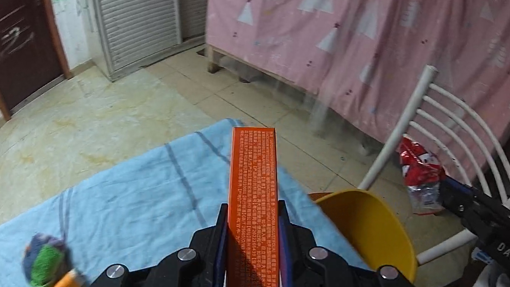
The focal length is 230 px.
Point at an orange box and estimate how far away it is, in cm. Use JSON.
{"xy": [253, 275], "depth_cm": 9.1}
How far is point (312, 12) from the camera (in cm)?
106.6
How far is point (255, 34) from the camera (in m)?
1.325
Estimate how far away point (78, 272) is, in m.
0.167
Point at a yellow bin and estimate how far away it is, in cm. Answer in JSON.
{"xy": [363, 218], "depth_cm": 42.5}
